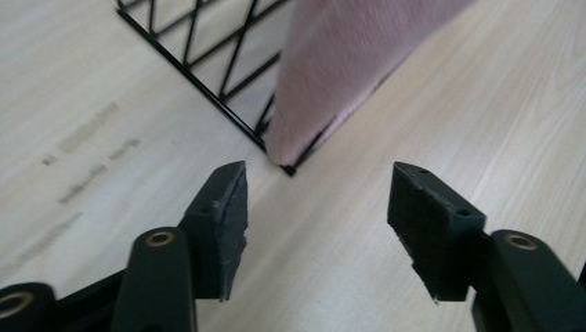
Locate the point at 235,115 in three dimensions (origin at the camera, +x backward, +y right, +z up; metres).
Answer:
(-0.189, -0.035, 0.032)

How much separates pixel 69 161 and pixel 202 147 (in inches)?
2.91

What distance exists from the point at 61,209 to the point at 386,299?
0.616ft

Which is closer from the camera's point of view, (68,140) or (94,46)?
(68,140)

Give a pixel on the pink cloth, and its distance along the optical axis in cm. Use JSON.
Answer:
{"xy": [346, 62], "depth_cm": 9.3}

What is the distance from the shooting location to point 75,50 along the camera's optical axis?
7.48 inches

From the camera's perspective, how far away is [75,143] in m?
0.173

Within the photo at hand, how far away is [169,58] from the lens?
195 millimetres

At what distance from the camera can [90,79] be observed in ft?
0.608

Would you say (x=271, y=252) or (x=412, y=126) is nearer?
(x=271, y=252)

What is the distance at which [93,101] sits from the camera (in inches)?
7.14

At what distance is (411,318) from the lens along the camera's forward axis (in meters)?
0.171

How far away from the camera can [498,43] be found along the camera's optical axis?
0.244 meters

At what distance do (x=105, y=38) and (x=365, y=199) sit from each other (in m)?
0.199

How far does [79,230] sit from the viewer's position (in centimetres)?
15.9

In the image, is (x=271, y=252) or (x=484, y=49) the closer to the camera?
(x=271, y=252)

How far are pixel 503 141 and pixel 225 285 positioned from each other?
225 mm

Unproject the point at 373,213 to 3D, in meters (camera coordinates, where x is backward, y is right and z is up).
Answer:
(-0.186, 0.051, -0.030)
